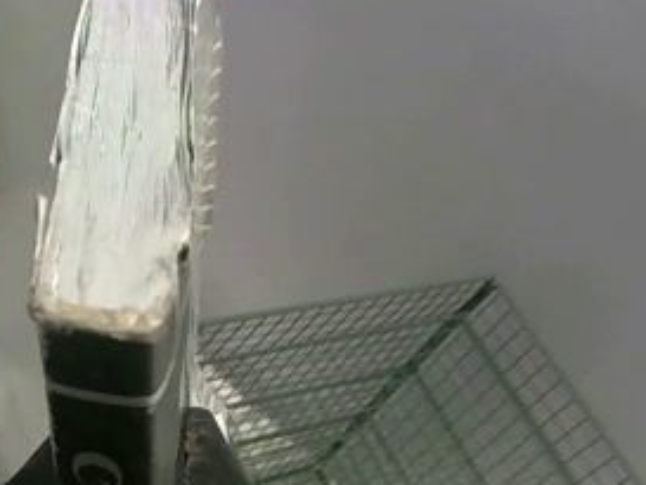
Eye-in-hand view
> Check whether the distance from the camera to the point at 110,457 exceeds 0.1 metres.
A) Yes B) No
B) No
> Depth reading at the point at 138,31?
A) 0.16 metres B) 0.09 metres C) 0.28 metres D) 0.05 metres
B) 0.09 metres
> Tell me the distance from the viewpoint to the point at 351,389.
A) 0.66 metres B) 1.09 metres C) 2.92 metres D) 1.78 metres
A) 0.66 metres
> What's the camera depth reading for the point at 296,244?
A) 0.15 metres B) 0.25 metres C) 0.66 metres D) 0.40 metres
C) 0.66 metres
